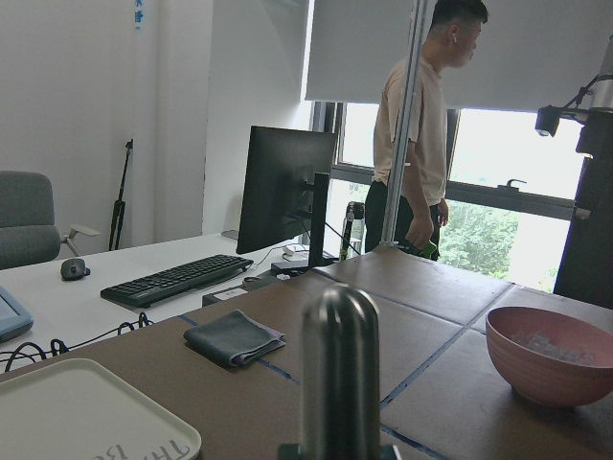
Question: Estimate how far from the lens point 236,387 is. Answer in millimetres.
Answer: It's roughly 615 mm from the lens.

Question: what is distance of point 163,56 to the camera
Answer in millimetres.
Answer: Looks like 2456 mm.

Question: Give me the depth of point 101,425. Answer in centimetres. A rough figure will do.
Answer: The depth is 51 cm.

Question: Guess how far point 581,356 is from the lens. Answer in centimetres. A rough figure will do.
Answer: That's 71 cm.

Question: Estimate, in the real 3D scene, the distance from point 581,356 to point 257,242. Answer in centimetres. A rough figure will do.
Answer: Approximately 76 cm.

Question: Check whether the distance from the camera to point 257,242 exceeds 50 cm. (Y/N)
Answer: Y.

